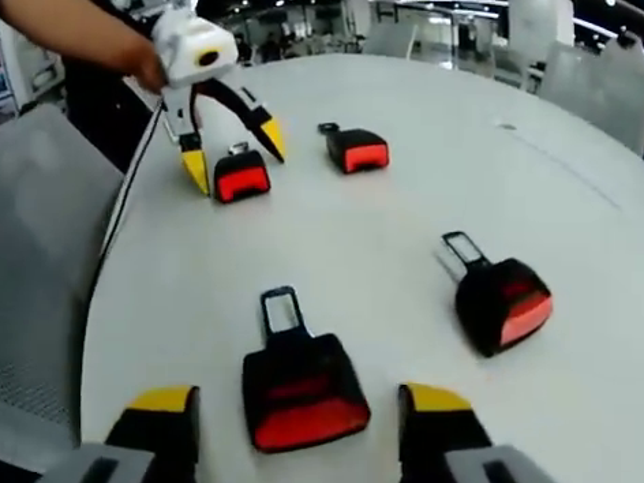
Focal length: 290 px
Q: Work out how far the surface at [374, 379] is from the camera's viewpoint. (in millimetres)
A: 128 mm
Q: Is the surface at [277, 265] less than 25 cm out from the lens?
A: yes
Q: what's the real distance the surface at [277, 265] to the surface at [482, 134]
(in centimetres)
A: 37.1 cm
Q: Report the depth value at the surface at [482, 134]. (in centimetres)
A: 36.7 cm
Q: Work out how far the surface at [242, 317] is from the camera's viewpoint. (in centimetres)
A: 16.1 cm
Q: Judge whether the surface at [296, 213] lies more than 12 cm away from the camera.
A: yes
